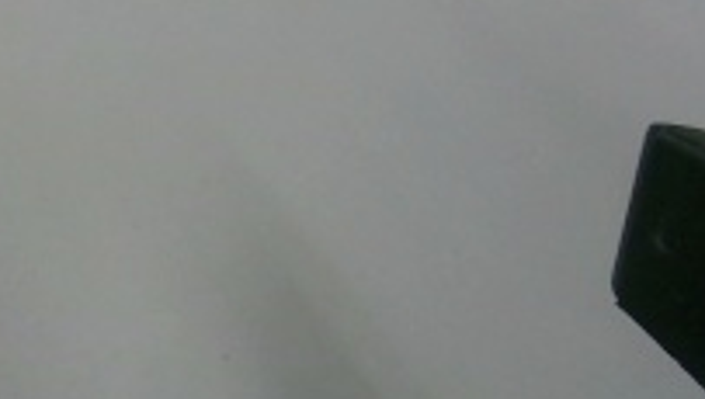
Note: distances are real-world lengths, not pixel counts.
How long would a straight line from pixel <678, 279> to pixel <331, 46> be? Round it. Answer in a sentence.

I get 15 centimetres.

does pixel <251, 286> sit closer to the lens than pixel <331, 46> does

yes

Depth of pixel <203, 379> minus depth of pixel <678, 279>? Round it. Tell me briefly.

Roughly 8 centimetres farther from the camera.

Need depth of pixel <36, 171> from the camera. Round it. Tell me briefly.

Roughly 19 centimetres.

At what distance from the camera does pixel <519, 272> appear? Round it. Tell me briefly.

Depth: 19 centimetres.

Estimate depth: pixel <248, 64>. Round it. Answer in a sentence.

I'd say 22 centimetres.

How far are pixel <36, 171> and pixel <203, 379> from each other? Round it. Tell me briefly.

7 centimetres

